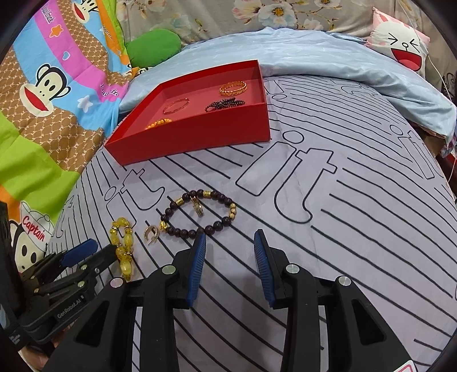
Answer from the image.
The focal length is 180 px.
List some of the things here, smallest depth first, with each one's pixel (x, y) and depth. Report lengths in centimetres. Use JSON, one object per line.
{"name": "yellow bead bracelet", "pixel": [124, 253], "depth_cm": 14.4}
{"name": "gold earring", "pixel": [197, 206], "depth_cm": 15.6}
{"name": "gold earring", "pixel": [156, 231], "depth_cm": 16.4}
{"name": "red box", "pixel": [146, 133], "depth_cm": 19.5}
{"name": "black bead bracelet", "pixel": [232, 102], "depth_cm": 26.2}
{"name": "gold bangle", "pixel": [224, 91], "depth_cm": 30.1}

